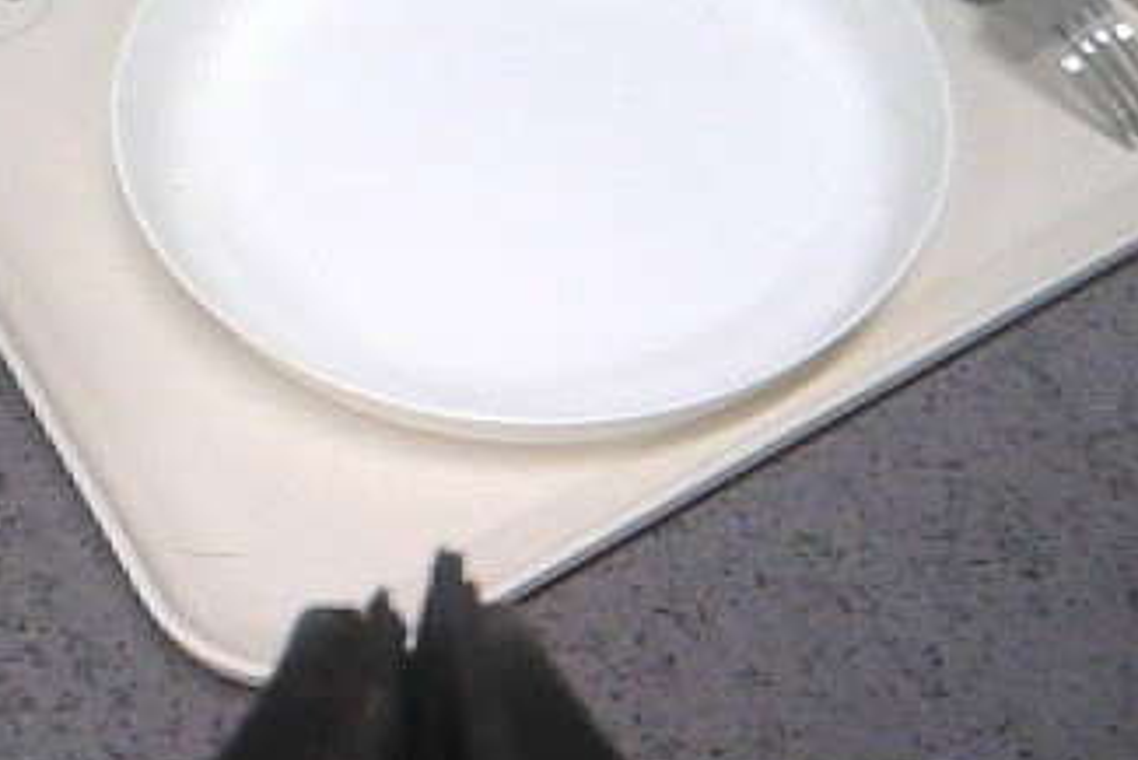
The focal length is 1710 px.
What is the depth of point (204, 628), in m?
0.32
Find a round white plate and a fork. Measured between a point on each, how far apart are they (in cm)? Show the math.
Round white plate: pixel (537, 134), depth ≈ 39.1 cm
Fork: pixel (1059, 22), depth ≈ 40.0 cm
Offset across the image ≈ 12.4 cm
Depth offset = 40.0 − 39.1 = 0.9 cm
Straight-line distance = √(offset across the image² + depth offset²) = √(12.4² + 0.9²) = 12.4 cm
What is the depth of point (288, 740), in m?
0.10
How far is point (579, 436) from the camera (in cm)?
33.6
